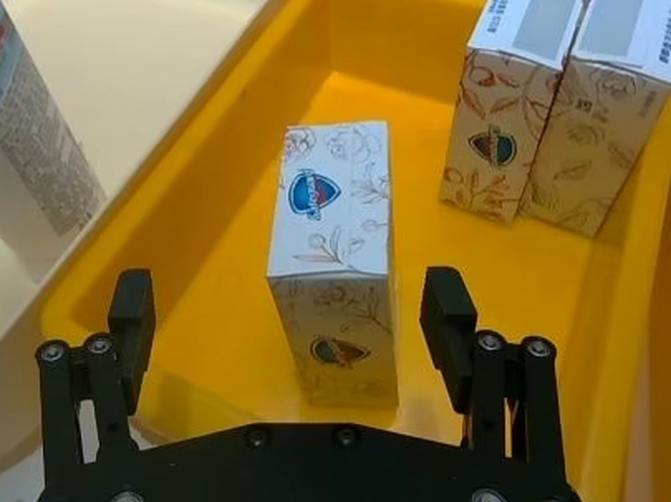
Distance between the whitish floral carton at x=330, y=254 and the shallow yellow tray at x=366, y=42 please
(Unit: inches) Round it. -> The segment joining the whitish floral carton at x=330, y=254 and the shallow yellow tray at x=366, y=42 has a length of 8 in.
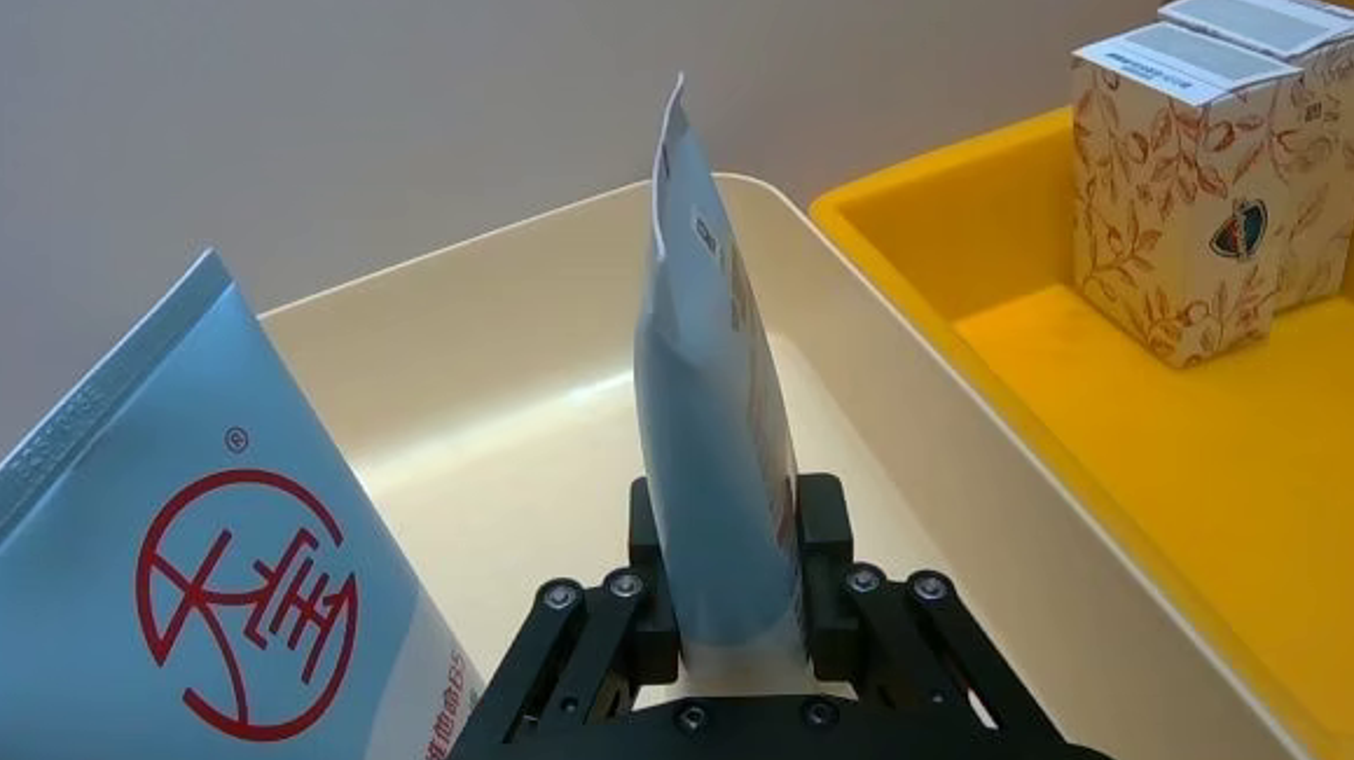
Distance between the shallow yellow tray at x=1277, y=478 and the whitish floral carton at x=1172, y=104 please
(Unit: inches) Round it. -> The segment joining the shallow yellow tray at x=1277, y=478 and the whitish floral carton at x=1172, y=104 has a length of 5 in.
